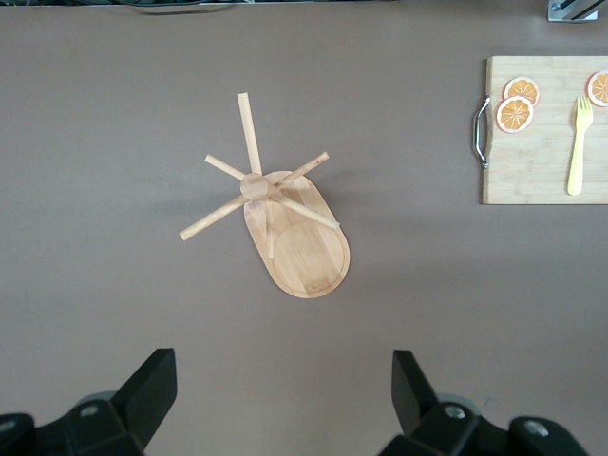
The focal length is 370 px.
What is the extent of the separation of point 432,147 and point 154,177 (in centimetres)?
46.4

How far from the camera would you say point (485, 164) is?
606 mm

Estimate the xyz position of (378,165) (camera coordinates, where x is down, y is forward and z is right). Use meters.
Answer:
(-0.110, 0.613, 0.119)

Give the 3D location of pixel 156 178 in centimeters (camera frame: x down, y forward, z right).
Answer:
(-8.9, 60.5, -24.8)

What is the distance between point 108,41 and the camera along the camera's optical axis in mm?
586

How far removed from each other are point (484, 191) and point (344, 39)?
1.117 feet

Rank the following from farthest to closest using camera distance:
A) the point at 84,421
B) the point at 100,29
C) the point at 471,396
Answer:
the point at 471,396
the point at 100,29
the point at 84,421

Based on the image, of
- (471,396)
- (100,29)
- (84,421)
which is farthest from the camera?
(471,396)

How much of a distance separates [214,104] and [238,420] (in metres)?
0.542

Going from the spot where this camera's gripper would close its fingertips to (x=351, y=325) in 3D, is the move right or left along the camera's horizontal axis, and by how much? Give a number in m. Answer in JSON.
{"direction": "right", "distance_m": 0.086}

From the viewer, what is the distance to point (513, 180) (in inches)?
23.78

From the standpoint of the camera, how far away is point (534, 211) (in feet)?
2.051

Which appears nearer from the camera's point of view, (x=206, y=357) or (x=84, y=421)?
(x=84, y=421)

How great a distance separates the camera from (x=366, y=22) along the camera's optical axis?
593mm

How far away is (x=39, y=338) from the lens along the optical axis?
621mm

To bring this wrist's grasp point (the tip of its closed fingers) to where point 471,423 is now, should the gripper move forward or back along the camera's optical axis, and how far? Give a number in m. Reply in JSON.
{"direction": "back", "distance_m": 0.063}

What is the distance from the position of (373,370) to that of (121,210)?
50.8 cm

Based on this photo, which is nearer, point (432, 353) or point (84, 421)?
point (84, 421)

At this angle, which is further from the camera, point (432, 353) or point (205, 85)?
point (432, 353)

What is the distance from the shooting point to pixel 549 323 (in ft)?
2.105

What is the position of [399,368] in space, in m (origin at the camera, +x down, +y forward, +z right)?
(0.051, 0.138, 0.035)

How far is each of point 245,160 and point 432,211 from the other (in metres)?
0.325

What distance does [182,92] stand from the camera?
596 mm

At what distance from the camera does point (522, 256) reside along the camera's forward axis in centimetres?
63.1

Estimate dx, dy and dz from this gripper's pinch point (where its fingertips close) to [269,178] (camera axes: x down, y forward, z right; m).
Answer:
(-0.151, 0.440, -0.051)

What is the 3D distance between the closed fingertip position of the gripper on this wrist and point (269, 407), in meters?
0.540

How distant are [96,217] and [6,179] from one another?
0.157 metres
